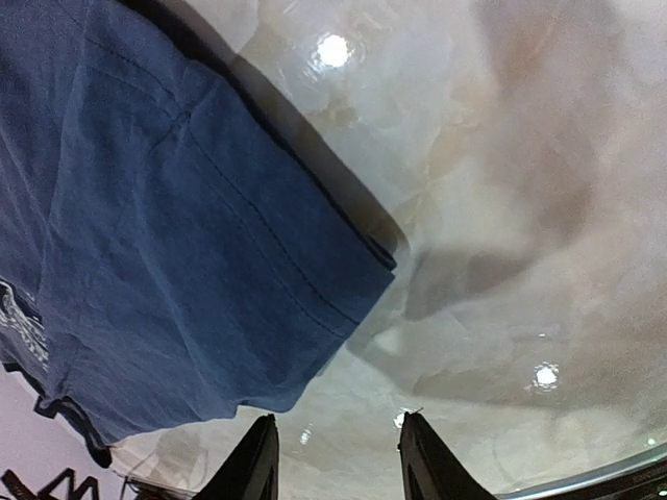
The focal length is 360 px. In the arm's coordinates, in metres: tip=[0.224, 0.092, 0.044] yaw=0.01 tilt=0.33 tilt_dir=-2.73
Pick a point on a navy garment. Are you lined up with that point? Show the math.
Navy garment: at (195, 276)
Spot straight below the gripper: (370, 341)
Gap right in the image ≈ -0.050 m
Gap up in the image ≈ 0.034 m
Image right, in the arm's axes = (cos(yaw), sin(yaw)) = (cos(0.01), sin(0.01)) = (1.000, 0.010)
Image up, in the arm's axes = (-sin(yaw), cos(yaw)) = (-0.010, 1.000)
Move = gap right · image right + gap up · image up = -0.050 · (1.000, 0.010) + 0.034 · (-0.010, 1.000) = (-0.050, 0.034) m
New position = tip + move = (0.224, 0.092) + (-0.050, 0.034) = (0.174, 0.126) m
Length of the move = √((-0.050)² + 0.034²) = 0.060 m
Lined up (within 0.02 m)? 0.060 ≥ 0.02, so no
